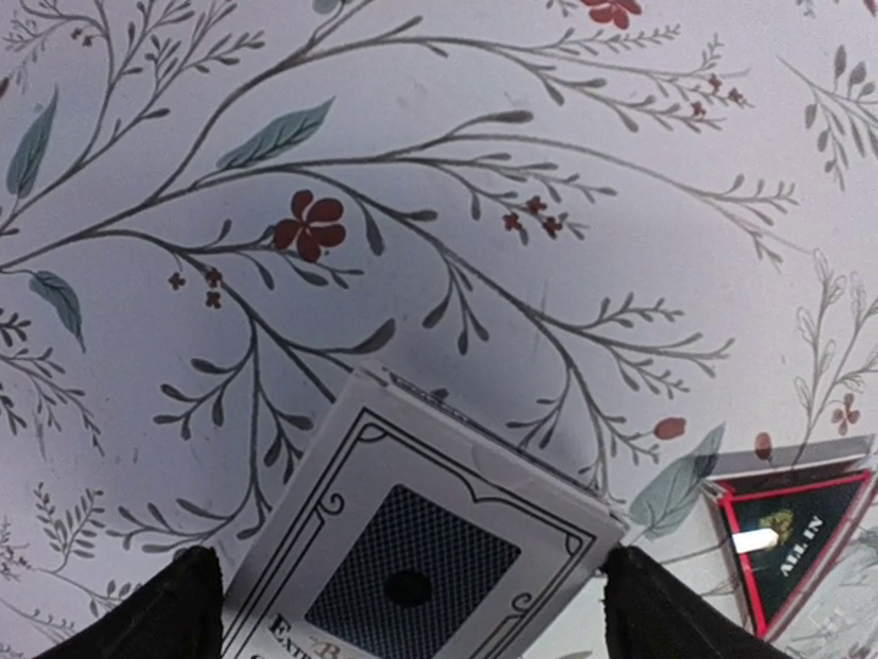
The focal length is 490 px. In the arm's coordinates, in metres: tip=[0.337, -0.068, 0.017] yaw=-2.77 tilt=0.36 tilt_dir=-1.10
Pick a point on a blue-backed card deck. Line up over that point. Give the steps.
Blue-backed card deck: pixel (420, 551)
Going straight down, the gripper lands at: (413, 566)
Error right in the image ≈ 0.001 m
Error up in the image ≈ 0.004 m
Image right, in the arm's axes = (cos(yaw), sin(yaw)) = (cos(-2.77), sin(-2.77)) = (-0.932, -0.363)
Image up, in the arm's axes = (-sin(yaw), cos(yaw)) = (0.363, -0.932)
Move = error right × image right + error up × image up = 0.001 × (-0.932, -0.363) + 0.004 × (0.363, -0.932) = (0.001, -0.004) m
Target = tip + move = (0.337, -0.068) + (0.001, -0.004) = (0.338, -0.072) m
Distance to move = √(0.001² + (-0.004)²) = 0.004 m
Lined up to begin with (within 0.02 m)? 0.004 < 0.02, so yes
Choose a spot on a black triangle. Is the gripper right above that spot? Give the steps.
Black triangle: pixel (809, 512)
Going straight down, the gripper lands at: (413, 566)
Error right in the image ≈ 0.110 m
Error up in the image ≈ 0.000 m
Image right, in the arm's axes = (cos(yaw), sin(yaw)) = (cos(-2.77), sin(-2.77)) = (-0.932, -0.363)
Image up, in the arm's axes = (-sin(yaw), cos(yaw)) = (0.363, -0.932)
Move = error right × image right + error up × image up = 0.110 × (-0.932, -0.363) + 0.000 × (0.363, -0.932) = (-0.103, -0.040) m
Target = tip + move = (0.337, -0.068) + (-0.103, -0.040) = (0.234, -0.108) m
Distance to move = √((-0.103)² + (-0.040)²) = 0.110 m
Lined up (within 0.02 m)? 0.110 ≥ 0.02, so no
